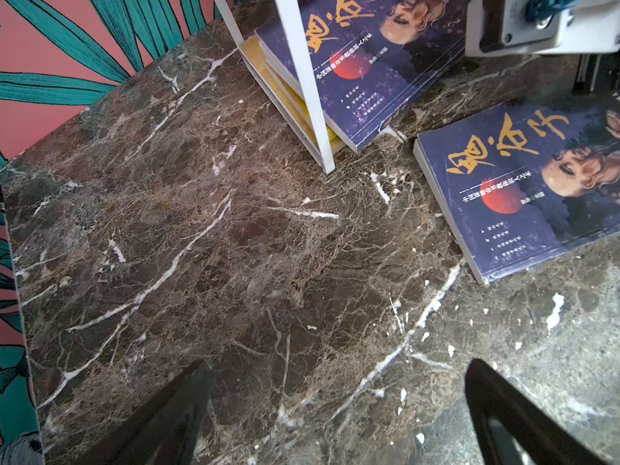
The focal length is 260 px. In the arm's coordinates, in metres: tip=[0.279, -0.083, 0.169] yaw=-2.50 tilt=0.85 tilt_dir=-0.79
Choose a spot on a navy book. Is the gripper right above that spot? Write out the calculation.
Navy book: at (382, 45)
Spot straight below the gripper: (363, 348)
Gap right in the image ≈ 0.035 m
Gap up in the image ≈ 0.264 m
Image right, in the arm's axes = (cos(yaw), sin(yaw)) = (cos(-2.50), sin(-2.50)) = (-0.801, -0.598)
Image up, in the arm's axes = (-sin(yaw), cos(yaw)) = (0.598, -0.801)
Move = gap right × image right + gap up × image up = 0.035 × (-0.801, -0.598) + 0.264 × (0.598, -0.801) = (0.130, -0.232) m
Target = tip + move = (0.279, -0.083) + (0.130, -0.232) = (0.409, -0.315) m
Distance to move = √(0.130² + (-0.232)²) = 0.266 m
Lined up (within 0.02 m)? 0.266 ≥ 0.02, so no
